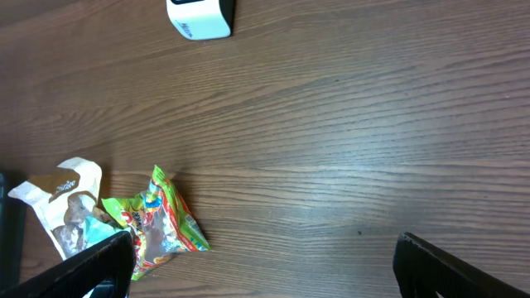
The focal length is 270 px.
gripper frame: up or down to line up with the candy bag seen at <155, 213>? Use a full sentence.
In the gripper frame, pointing straight at the candy bag seen at <155, 213> requires the gripper to move down.

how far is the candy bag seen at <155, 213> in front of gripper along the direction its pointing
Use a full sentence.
The remaining forward travel before the fingers are even with the candy bag seen at <155, 213> is 22.8 cm.

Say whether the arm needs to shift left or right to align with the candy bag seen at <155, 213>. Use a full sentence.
In this image, the candy bag seen at <155, 213> sits on the gripper's left.

